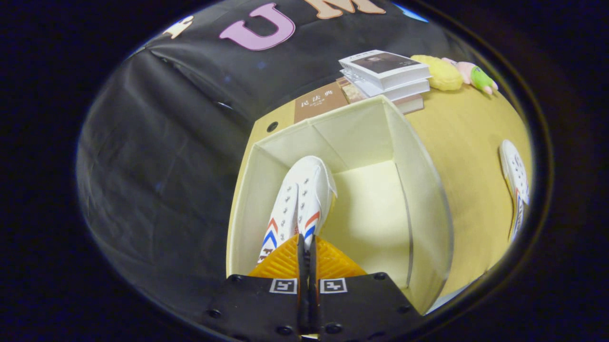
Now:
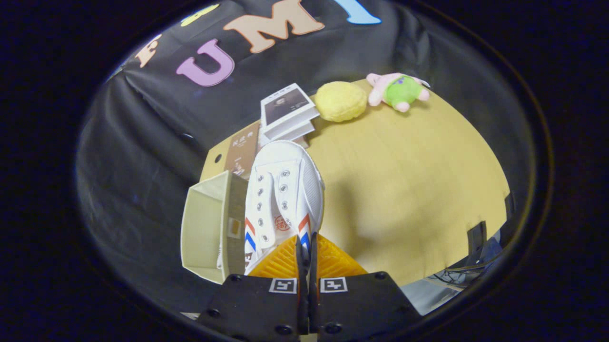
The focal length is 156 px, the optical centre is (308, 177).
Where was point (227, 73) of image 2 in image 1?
[286, 36]
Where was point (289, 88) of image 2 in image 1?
[372, 52]
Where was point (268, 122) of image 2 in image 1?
[376, 72]
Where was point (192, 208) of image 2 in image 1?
[256, 181]
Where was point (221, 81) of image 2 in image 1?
[276, 44]
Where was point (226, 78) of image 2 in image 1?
[283, 41]
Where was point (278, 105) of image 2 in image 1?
[374, 61]
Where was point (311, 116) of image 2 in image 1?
[425, 75]
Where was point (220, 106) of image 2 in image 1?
[274, 71]
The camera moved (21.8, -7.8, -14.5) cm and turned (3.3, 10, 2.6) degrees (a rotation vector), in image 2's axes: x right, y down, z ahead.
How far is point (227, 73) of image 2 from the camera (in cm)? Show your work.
Same point in image 1: (286, 36)
Lens distortion: too large to triangulate
Depth by eye ≈ 54.6 cm
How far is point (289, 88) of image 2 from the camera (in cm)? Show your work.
Same point in image 1: (372, 52)
Lens distortion: too large to triangulate
Depth by eye ≈ 54.5 cm
